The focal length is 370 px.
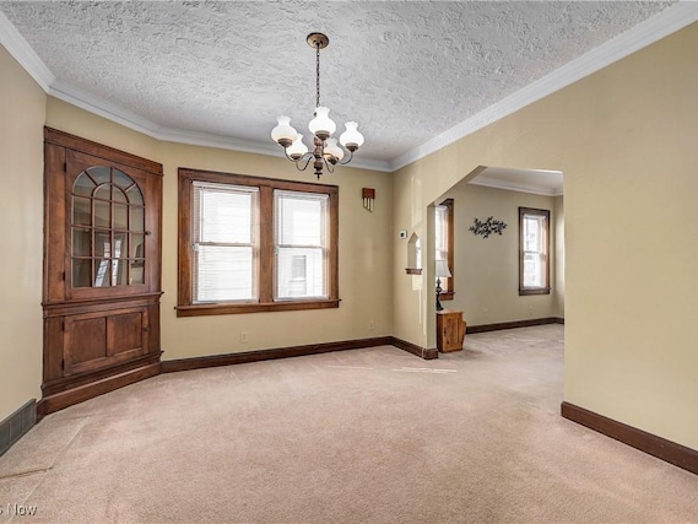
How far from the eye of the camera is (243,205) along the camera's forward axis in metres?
4.77

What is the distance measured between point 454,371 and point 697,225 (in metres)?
2.75

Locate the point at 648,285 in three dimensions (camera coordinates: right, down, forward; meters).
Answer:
(2.02, 0.16, 2.40)

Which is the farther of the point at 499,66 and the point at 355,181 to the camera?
the point at 355,181

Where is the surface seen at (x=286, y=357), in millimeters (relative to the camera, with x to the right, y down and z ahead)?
(-826, 1272, 4898)

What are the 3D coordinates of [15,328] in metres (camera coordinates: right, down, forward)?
(-2.42, 0.48, 2.74)

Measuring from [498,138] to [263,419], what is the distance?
3353mm

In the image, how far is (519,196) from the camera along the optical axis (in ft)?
23.2

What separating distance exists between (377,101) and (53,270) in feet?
10.6

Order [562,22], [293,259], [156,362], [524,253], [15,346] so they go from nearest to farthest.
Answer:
1. [562,22]
2. [15,346]
3. [156,362]
4. [293,259]
5. [524,253]

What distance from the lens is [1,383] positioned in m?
2.57

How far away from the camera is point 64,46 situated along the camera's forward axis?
2.70 m

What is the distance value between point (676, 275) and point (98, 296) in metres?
4.67

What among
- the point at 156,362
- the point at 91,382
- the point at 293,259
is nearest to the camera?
the point at 91,382

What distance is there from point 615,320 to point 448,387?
1681mm

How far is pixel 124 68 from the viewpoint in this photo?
117 inches

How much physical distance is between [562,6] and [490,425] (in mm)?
2908

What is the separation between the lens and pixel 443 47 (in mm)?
2607

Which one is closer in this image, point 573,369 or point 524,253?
point 573,369

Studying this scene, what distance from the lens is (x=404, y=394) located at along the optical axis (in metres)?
3.52

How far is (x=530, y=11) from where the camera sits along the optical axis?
2.23 metres

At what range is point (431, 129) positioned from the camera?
4208 millimetres

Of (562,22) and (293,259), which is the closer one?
(562,22)
